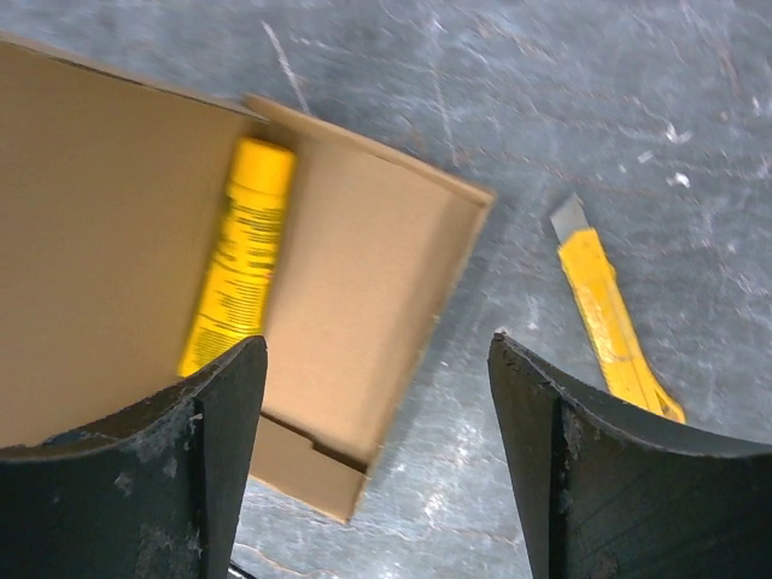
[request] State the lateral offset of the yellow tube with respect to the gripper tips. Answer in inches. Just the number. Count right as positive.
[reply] -3.1
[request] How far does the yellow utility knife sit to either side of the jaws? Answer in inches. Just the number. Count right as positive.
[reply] +4.6
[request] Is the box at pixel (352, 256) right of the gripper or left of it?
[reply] left
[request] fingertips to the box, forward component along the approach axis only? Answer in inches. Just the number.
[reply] 4.5
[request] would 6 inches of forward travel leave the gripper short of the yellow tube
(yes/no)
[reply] no
